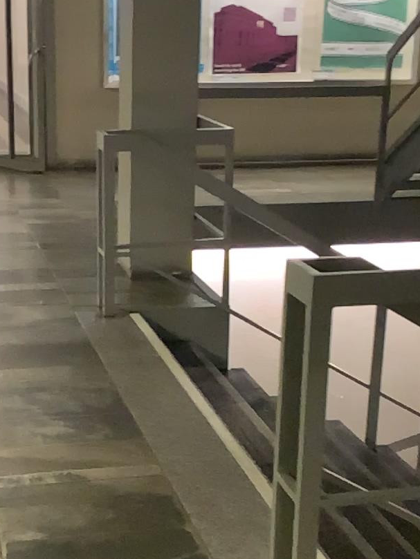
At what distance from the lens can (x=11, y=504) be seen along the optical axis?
3330 millimetres

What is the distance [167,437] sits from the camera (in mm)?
3910

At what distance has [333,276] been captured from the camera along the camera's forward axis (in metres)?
2.71

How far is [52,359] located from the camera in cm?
470

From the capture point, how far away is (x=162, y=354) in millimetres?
4887

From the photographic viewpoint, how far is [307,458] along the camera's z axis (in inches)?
107

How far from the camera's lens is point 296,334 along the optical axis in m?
2.69
